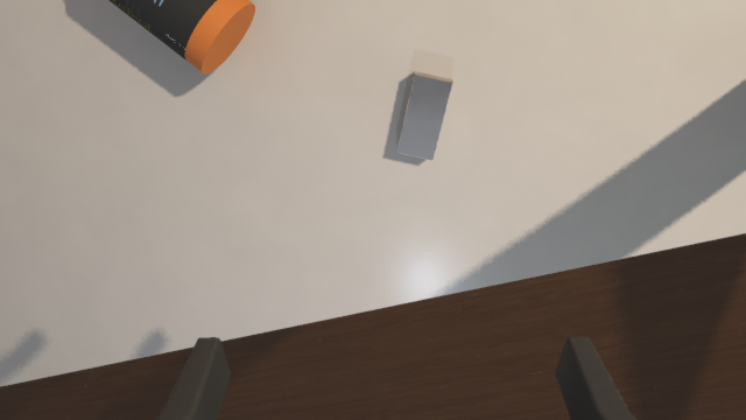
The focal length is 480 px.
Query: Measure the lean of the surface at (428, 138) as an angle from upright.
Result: 90°
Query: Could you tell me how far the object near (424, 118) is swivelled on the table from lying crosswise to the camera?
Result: 79°
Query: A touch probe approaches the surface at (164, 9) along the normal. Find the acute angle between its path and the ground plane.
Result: 86°
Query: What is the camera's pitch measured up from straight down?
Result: 24°
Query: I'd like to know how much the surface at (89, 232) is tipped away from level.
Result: 0°
